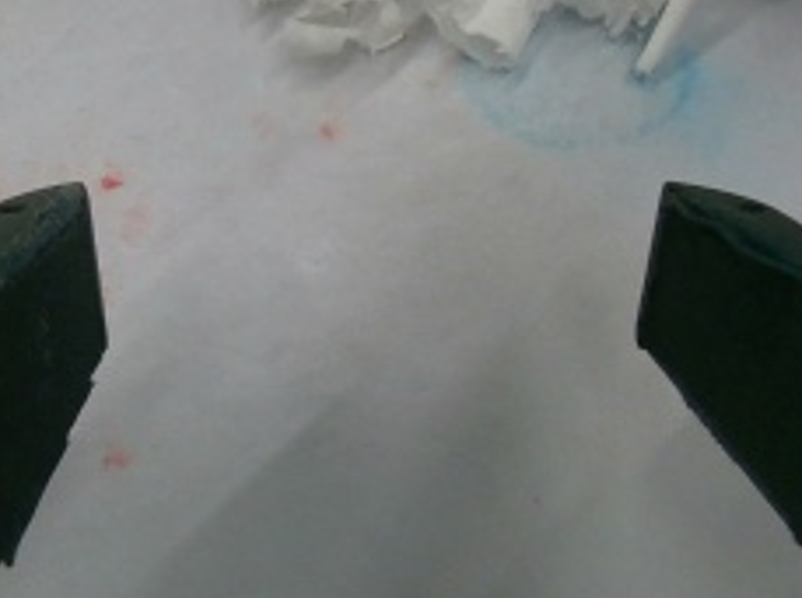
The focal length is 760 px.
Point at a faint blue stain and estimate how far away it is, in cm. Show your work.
Location: (565, 103)
Edge pixels: (464, 84), (702, 78)
Span in the image = √((702 - 464)² + (84 - 78)²) = 238 px
True span ≈ 4.6 cm
Distance = focal length · true span / span in the image = 760 · 4.6 / 238 = 14.7 cm
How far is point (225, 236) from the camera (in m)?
0.146
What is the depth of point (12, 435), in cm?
8.1
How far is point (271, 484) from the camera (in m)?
0.122
